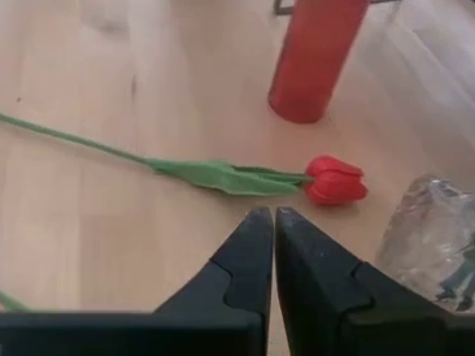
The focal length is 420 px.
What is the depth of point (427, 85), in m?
0.430
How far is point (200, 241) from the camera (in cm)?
26.7
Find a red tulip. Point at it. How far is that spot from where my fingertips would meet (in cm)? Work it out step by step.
Where the fingertips would meet: pixel (275, 232), depth ≈ 10.9 cm
Red tulip: pixel (336, 182), depth ≈ 28.9 cm
Forward = object depth - fingertip depth = 28.9 - 10.9 = 18.0 cm
Right of the fingertips ≈ 6.0 cm
Down from the fingertips ≈ -0.3 cm
Straight-line distance = √(forward² + right² + down²) = √(18.0² + 6.0² + (-0.3)²) = 19.0 cm
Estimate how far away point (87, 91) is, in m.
0.342
